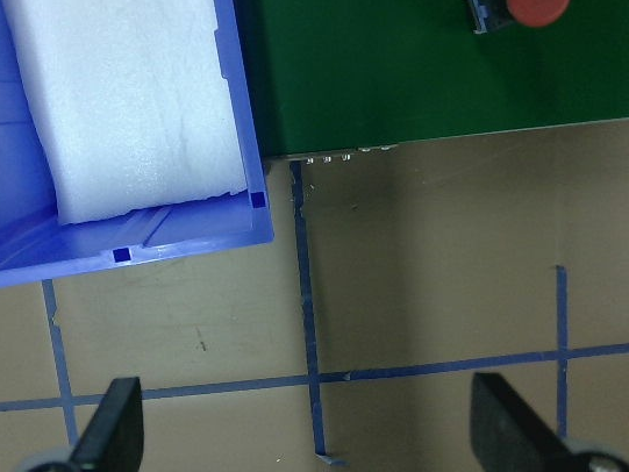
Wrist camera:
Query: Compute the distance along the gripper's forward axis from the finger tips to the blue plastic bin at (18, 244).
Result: Something like 0.231 metres.
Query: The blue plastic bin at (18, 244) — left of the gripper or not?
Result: yes
